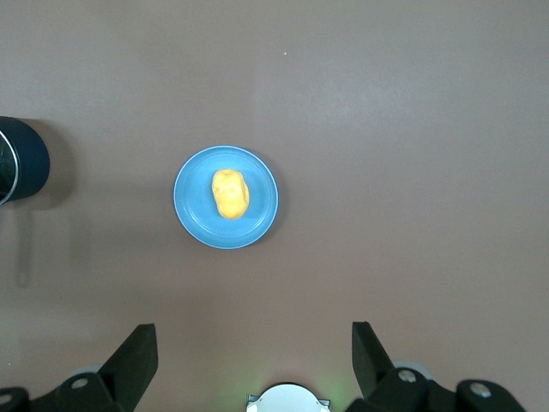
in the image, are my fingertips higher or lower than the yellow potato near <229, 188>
lower
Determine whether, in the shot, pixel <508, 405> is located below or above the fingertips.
below
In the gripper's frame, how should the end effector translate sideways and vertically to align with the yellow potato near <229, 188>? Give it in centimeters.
6.9 cm left and 4.3 cm up
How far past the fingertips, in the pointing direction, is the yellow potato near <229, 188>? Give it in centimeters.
43.7 cm
